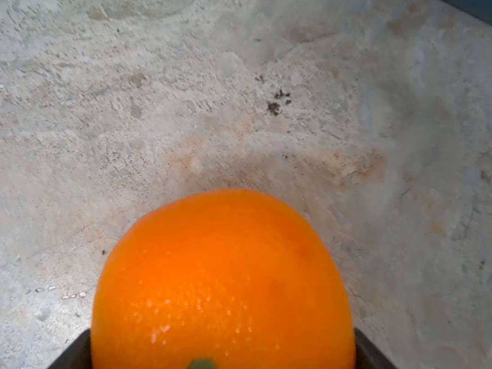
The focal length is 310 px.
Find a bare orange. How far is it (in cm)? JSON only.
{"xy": [221, 294], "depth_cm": 6.8}
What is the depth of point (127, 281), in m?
0.073
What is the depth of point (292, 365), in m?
0.066
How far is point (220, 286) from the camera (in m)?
0.068
